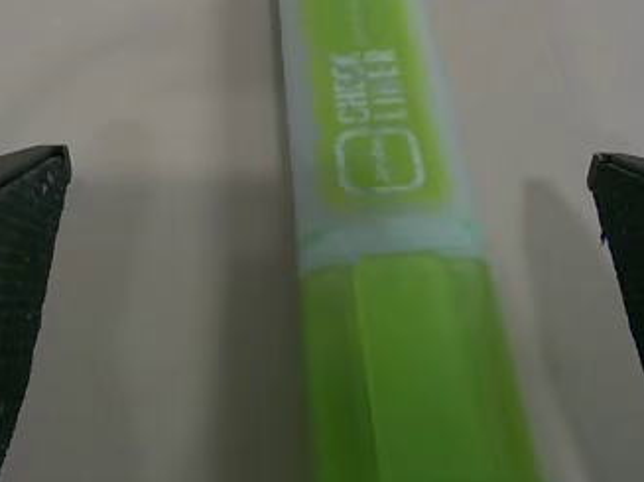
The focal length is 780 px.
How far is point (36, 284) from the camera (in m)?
0.09
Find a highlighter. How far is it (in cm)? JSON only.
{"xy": [390, 303], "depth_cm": 9.1}
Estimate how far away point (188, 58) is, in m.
0.14
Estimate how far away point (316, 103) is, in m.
0.11
